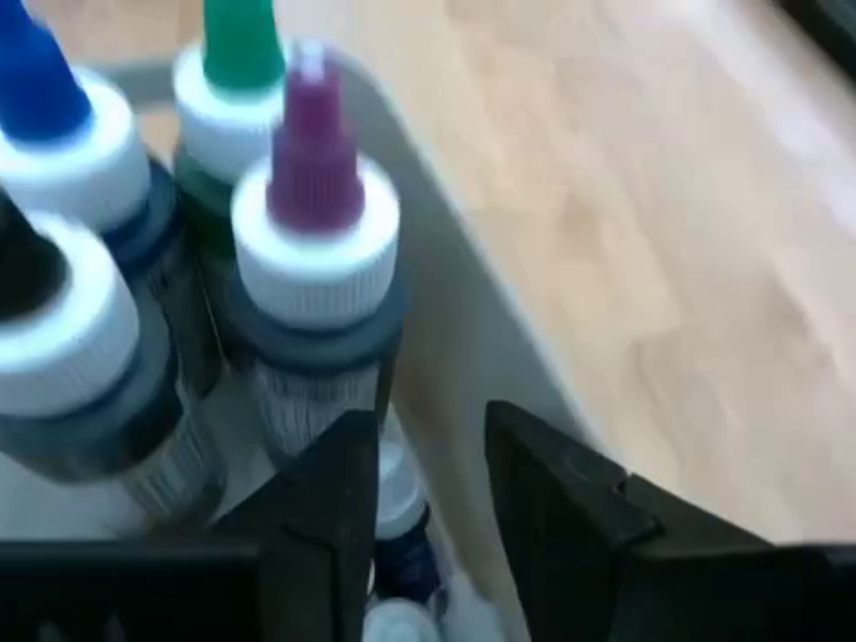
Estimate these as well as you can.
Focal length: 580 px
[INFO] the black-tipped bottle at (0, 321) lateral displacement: left 6.1 cm
